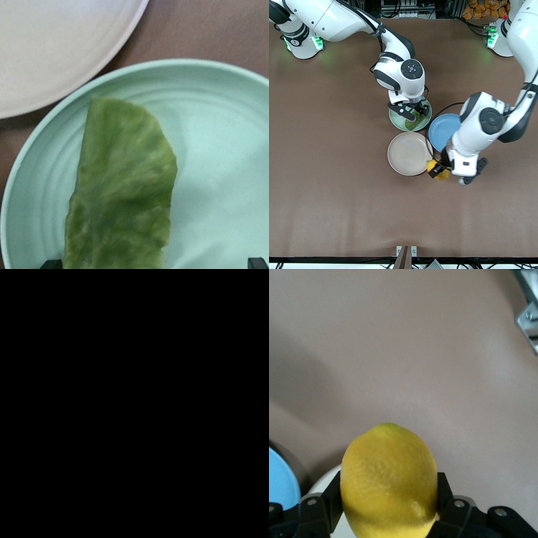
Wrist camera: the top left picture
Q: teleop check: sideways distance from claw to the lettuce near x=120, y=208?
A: The side-to-side move that centers the gripper on the lettuce near x=120, y=208 is 0.02 meters left.
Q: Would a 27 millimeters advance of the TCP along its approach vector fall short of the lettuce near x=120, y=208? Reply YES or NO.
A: NO
